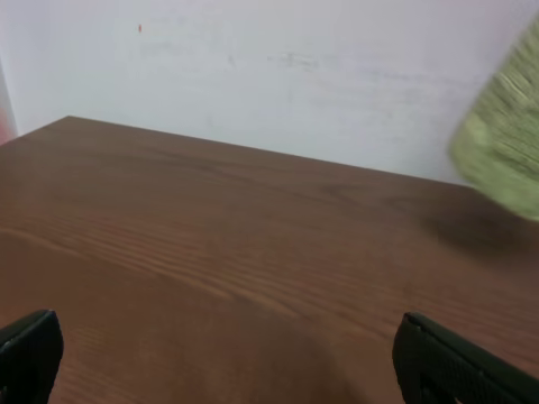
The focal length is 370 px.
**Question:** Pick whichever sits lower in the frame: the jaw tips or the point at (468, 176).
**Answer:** the jaw tips

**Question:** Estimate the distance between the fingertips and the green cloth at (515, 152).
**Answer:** 330 millimetres

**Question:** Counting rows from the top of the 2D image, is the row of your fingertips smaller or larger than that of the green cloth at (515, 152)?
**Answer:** larger

